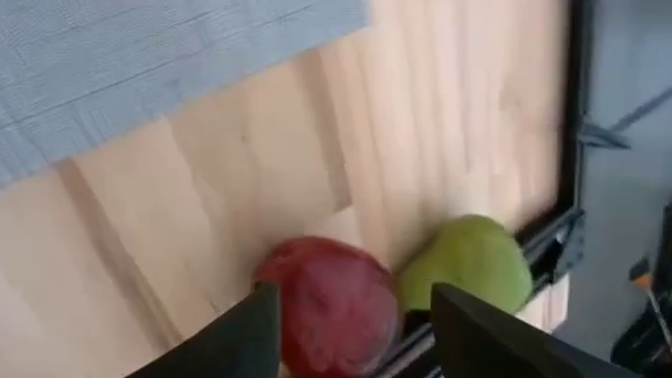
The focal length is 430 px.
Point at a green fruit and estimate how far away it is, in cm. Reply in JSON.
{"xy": [470, 267], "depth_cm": 29.7}
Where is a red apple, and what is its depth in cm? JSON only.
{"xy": [325, 308], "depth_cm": 21.0}
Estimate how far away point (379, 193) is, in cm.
29.0
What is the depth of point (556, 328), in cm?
54.6
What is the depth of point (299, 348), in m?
0.210
